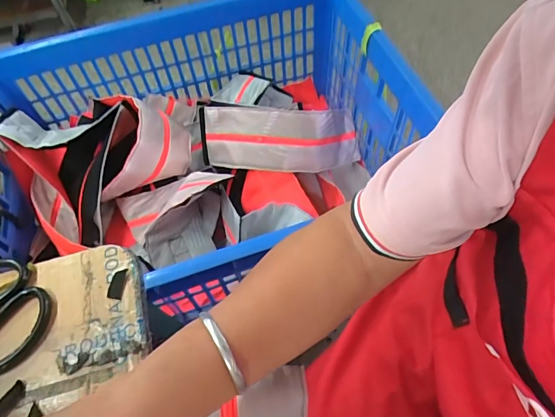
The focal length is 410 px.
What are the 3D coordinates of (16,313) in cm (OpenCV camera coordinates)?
(-23.3, 9.3, 36.6)

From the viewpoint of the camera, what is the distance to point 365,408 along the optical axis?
1.566 ft

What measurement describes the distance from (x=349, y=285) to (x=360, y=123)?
2.485 ft

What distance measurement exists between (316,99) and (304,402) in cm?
97.0

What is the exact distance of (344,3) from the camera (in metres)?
1.024

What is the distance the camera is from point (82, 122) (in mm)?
876

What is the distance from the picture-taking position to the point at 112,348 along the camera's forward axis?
35.1 centimetres

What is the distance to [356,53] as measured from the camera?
0.948 m

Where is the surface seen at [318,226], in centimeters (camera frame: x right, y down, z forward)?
(3.4, 1.5, 34.4)

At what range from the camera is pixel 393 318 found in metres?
0.524

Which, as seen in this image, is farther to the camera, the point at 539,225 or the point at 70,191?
the point at 70,191

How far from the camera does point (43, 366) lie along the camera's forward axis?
13.59 inches

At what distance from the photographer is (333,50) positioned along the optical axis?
42.09 inches

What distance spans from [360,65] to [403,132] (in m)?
0.221

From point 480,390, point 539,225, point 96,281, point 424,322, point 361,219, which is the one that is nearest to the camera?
point 539,225

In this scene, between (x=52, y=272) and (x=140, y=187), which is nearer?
(x=52, y=272)

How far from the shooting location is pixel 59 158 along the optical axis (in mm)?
814

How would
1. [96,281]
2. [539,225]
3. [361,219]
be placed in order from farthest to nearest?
[96,281] → [361,219] → [539,225]

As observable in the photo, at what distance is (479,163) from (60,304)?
1.190 ft

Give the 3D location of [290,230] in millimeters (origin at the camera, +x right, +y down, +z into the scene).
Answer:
(19, 32, 597)

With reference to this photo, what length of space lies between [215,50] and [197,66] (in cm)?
10.7

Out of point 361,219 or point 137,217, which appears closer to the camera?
point 361,219

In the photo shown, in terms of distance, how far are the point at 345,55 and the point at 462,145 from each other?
80.2 cm
